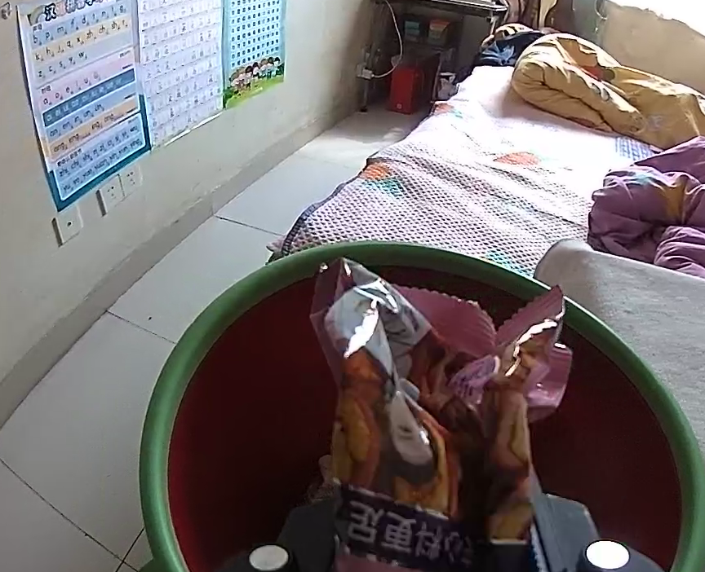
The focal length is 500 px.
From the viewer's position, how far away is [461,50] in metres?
2.631

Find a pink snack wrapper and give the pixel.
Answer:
(429,476)

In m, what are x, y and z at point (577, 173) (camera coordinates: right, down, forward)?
(0.609, -0.327, 1.272)

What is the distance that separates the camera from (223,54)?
64.79 inches

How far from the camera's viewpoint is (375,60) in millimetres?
2692

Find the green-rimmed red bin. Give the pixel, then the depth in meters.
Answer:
(215, 346), 0.231 meters

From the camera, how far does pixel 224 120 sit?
1.802m

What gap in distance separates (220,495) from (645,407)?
0.220 metres

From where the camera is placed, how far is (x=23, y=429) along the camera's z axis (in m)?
1.141

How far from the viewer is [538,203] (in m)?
1.124

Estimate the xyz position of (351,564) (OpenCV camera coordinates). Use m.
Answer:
(-0.002, 0.045, 0.073)

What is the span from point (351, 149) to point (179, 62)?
1.092m

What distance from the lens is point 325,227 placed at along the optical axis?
0.937m

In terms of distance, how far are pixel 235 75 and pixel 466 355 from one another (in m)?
1.907

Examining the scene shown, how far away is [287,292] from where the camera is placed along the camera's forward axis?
259 mm

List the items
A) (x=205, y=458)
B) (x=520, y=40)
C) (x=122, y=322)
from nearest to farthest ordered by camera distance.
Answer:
(x=205, y=458), (x=122, y=322), (x=520, y=40)

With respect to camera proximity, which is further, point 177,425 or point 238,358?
point 238,358

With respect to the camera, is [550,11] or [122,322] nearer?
[122,322]

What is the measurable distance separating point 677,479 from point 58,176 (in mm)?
1451
